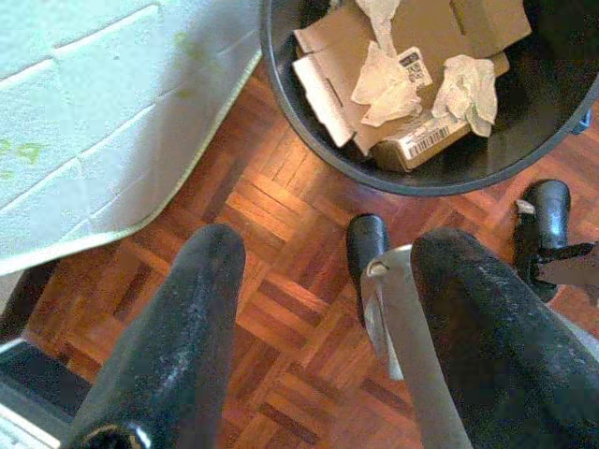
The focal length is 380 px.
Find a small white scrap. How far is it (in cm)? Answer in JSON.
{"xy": [466, 95], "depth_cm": 42.4}
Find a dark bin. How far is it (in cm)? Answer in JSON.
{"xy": [547, 91], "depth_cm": 35.7}
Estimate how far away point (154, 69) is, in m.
0.373
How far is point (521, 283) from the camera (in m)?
0.073
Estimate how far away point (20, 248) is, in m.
0.352
